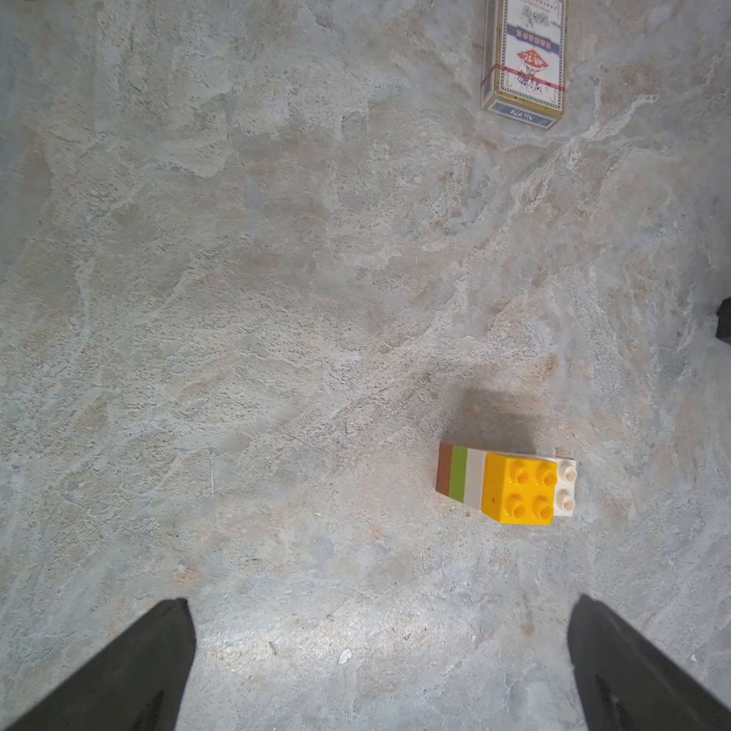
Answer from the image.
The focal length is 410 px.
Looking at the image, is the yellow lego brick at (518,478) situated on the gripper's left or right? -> right
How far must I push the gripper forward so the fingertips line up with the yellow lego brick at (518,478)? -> about 9.9cm
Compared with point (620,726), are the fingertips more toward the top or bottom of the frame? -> top
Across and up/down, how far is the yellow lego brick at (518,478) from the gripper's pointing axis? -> 6.8cm right; 4.4cm down
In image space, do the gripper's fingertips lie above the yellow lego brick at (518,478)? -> no
